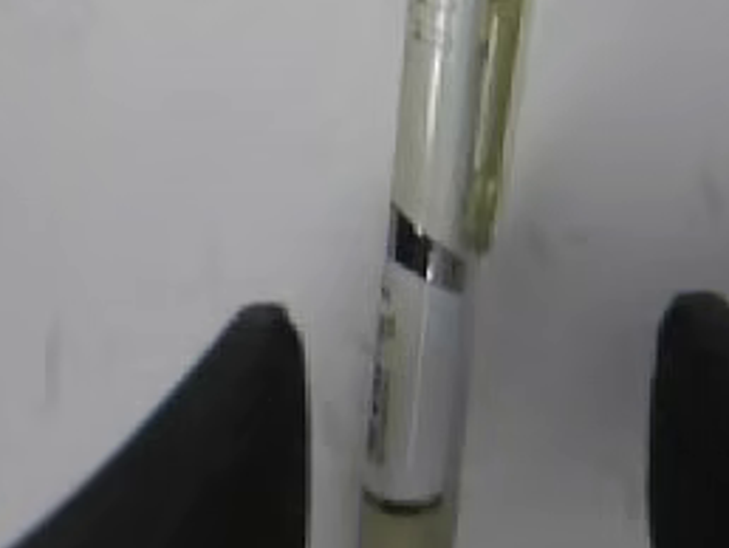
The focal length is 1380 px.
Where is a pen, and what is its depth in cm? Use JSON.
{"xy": [461, 18], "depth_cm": 19.9}
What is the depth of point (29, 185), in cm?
20.3
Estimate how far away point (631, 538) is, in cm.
20.6
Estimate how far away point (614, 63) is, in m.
0.199
